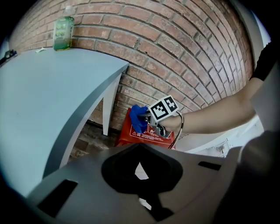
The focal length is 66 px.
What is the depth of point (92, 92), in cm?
7.7
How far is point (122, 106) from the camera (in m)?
0.455
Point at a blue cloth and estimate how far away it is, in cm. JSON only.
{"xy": [138, 117], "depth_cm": 33.4}
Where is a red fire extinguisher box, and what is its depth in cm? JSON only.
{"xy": [135, 133], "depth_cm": 31.3}
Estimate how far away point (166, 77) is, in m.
0.291
